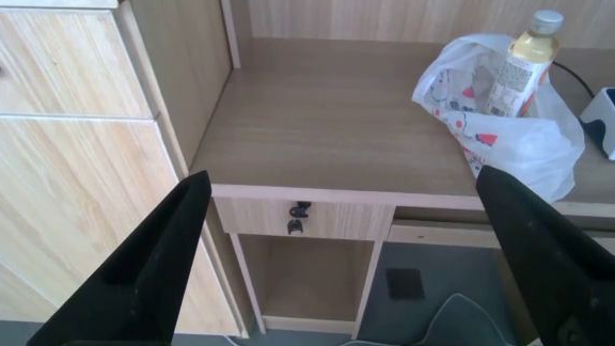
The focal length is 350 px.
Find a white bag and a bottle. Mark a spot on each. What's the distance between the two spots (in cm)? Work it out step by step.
White bag: pixel (531, 145), depth ≈ 42.7 cm
Bottle: pixel (534, 48), depth ≈ 49.3 cm
Difference across the image ≈ 15.6 cm
Depth difference = 49.3 - 42.7 = 6.6 cm
Total distance = √(difference across the image² + depth difference²) = √(15.6² + 6.6²) = 16.9 cm
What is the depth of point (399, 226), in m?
0.57
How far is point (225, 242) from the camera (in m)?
0.67
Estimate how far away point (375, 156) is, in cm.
53.3
